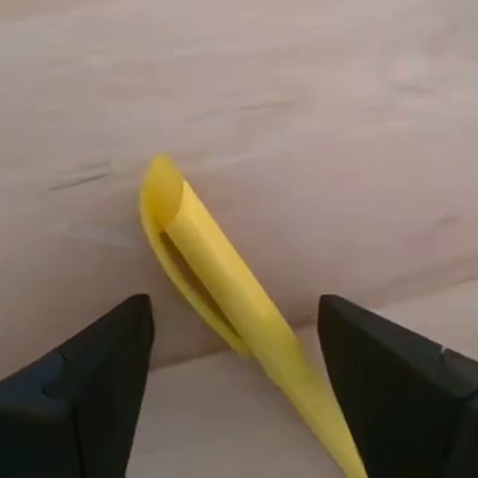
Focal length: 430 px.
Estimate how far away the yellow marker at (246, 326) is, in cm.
10.4
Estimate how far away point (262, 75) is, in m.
0.102
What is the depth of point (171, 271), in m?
0.099
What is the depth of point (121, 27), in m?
0.096
